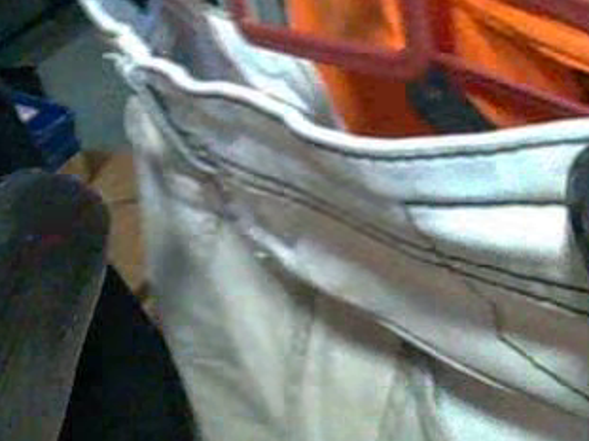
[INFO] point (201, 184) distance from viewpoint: 7.7 in
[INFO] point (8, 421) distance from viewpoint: 2.9 in
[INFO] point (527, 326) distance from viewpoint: 4.7 in
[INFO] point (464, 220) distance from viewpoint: 4.8 in
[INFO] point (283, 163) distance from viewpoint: 6.3 in
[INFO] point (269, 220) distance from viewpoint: 7.0 in
